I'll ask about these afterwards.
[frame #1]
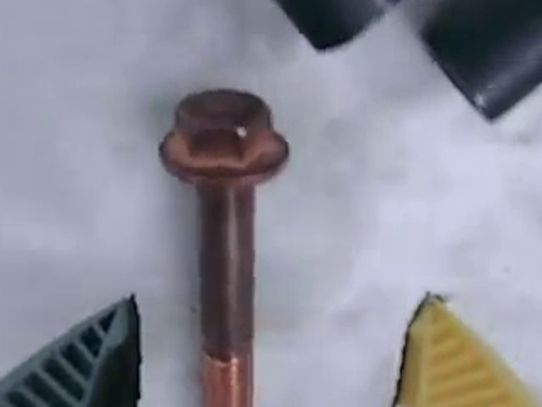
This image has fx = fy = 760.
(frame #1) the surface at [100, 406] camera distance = 10.0 centimeters.
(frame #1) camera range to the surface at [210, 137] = 11.6 centimeters.
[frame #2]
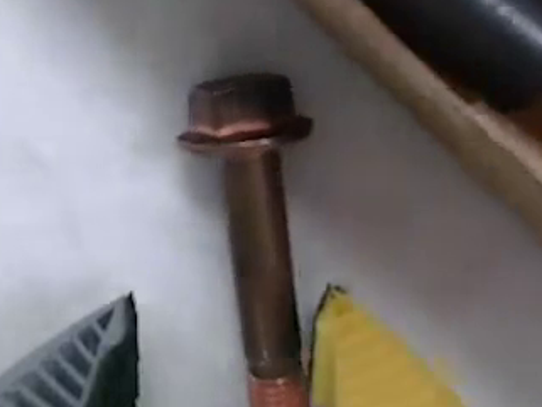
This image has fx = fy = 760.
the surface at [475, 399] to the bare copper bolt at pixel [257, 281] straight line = 4.5 centimeters.
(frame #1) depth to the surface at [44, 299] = 14.3 centimeters.
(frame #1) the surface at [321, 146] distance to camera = 13.6 centimeters.
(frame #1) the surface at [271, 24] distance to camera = 12.6 centimeters.
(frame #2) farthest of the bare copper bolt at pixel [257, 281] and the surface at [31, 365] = The bare copper bolt at pixel [257, 281].
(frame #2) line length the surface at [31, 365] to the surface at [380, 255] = 6.2 centimeters.
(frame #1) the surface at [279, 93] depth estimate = 13.1 centimeters.
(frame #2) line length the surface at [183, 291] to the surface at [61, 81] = 4.2 centimeters.
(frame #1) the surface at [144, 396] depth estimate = 15.4 centimeters.
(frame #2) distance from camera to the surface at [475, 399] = 13.9 centimeters.
